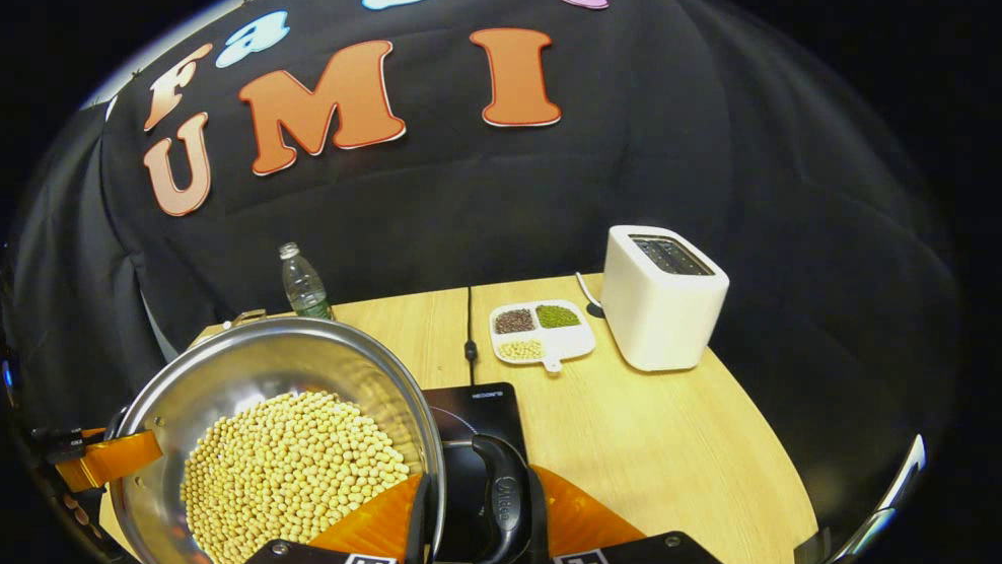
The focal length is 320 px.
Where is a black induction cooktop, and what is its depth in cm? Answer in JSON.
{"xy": [484, 414], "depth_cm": 32.1}
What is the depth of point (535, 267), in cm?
68.7
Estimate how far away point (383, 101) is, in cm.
44.6
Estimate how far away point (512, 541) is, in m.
0.09
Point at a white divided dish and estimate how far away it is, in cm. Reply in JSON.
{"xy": [542, 331], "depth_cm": 47.6}
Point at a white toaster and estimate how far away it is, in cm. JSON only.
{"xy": [661, 297], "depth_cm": 29.9}
